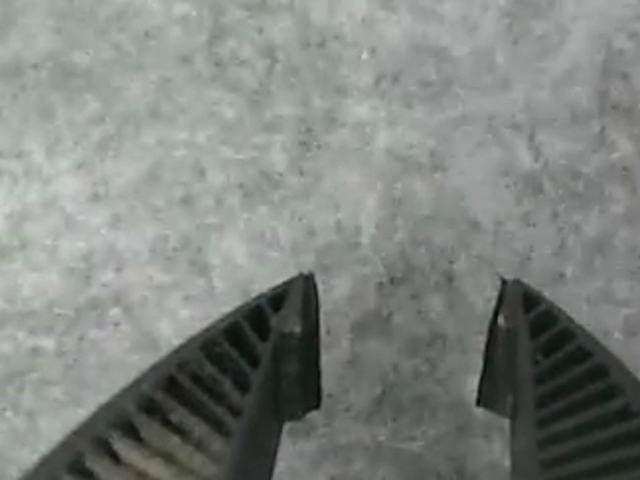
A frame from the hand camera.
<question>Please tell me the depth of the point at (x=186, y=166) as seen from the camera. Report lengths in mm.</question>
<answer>The depth is 138 mm.</answer>
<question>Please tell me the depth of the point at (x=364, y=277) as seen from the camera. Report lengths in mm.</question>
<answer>The depth is 137 mm.</answer>
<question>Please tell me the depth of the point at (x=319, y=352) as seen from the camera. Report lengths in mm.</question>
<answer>The depth is 131 mm.</answer>
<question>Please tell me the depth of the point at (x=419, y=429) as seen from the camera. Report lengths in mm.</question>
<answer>The depth is 137 mm.</answer>
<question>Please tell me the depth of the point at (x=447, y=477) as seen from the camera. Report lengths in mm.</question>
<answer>The depth is 137 mm.</answer>
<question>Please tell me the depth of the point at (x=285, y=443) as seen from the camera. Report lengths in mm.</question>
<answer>The depth is 137 mm.</answer>
